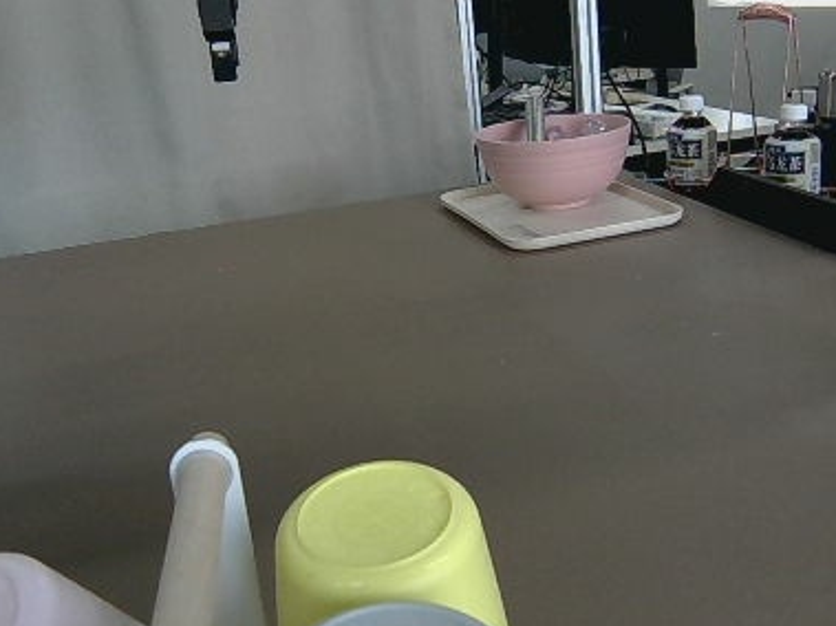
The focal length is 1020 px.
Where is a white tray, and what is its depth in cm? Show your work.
Location: (620, 208)
Endpoints: (462, 217), (680, 217)
Apparent span = 680 - 462 = 218 px
Real span ≈ 26.0 cm
Depth = focal length · real span / apparent span = 1020 · 26.0 / 218 = 121.7 cm
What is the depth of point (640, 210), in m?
1.227
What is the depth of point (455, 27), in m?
2.005
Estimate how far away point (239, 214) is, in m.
1.984
